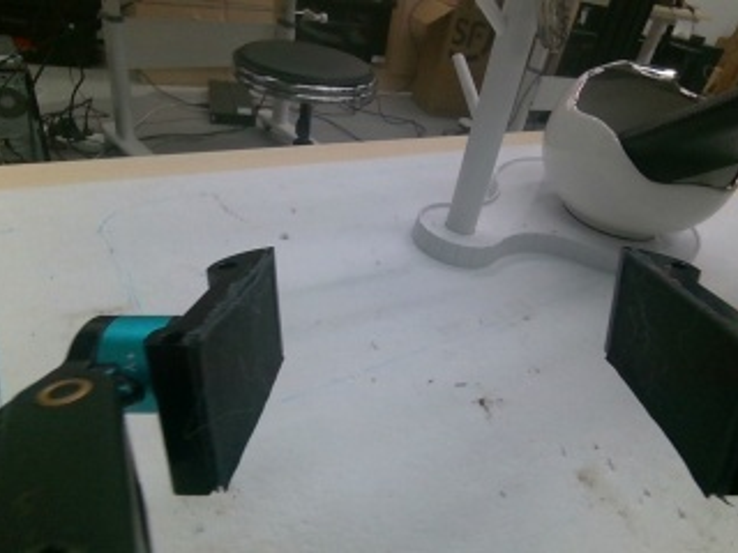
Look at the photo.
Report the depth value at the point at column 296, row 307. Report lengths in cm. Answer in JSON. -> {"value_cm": 26}
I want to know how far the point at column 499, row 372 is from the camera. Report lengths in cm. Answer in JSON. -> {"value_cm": 24}
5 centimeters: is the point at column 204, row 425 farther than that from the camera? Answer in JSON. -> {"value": true}
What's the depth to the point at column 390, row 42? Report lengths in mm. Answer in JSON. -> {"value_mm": 2670}
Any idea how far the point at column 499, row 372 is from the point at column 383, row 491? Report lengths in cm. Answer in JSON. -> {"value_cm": 9}
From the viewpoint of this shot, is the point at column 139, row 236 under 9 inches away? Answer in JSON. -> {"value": false}
